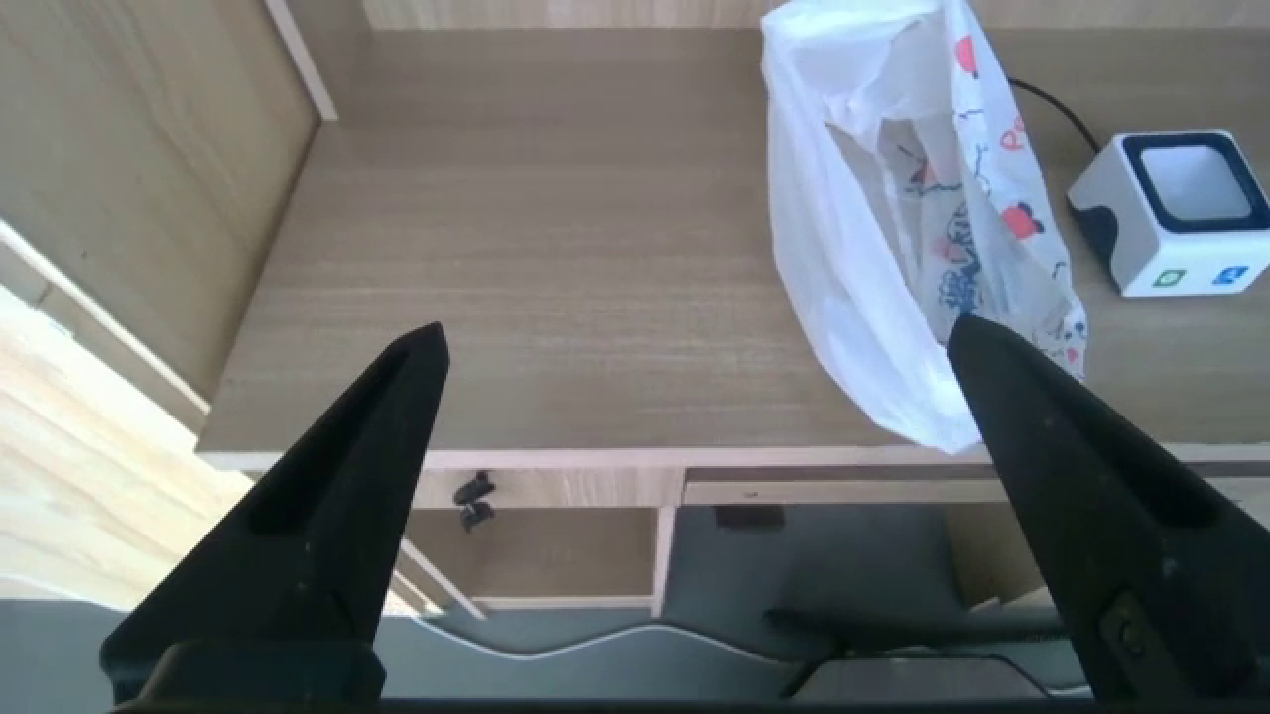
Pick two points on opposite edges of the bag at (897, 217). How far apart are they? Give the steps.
Actual size ≈ 20.2 cm
Edges: (776, 258), (1038, 171)
Apparent size = √((1038 − 776)² + (258 − 171)²) = 276 px
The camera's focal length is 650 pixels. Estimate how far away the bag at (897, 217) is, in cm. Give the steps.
Depth = focal length × actual size / apparent size = 650 × 20.2 / 276 = 47.6 cm
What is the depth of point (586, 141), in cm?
57.8
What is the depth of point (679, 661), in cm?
100.4
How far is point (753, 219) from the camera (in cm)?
53.0
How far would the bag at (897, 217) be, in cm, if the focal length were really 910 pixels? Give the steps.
Depth = focal length × actual size / apparent size = 910 × 20.2 / 276 = 66.6 cm
